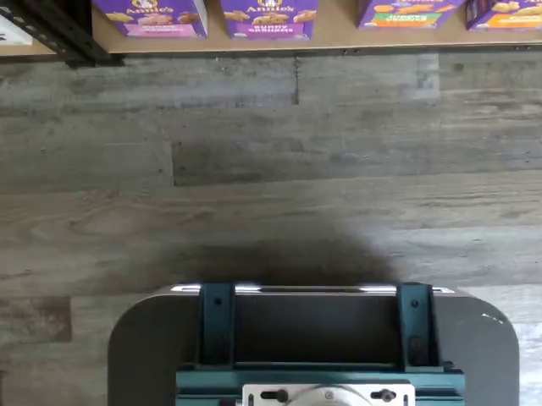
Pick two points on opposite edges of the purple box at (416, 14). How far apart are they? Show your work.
Real span ~ 14.5 cm
Edge pixels: (360, 14), (452, 14)
Span in the image = 452 - 360 = 92 px
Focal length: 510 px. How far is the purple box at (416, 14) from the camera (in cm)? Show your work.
Depth = focal length * real span / span in the image = 510 * 14.5 / 92 = 80.4 cm
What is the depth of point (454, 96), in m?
0.96
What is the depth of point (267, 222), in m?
0.95
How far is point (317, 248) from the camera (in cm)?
95.5
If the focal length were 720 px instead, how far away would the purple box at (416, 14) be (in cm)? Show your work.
Depth = focal length * real span / span in the image = 720 * 14.5 / 92 = 113.5 cm
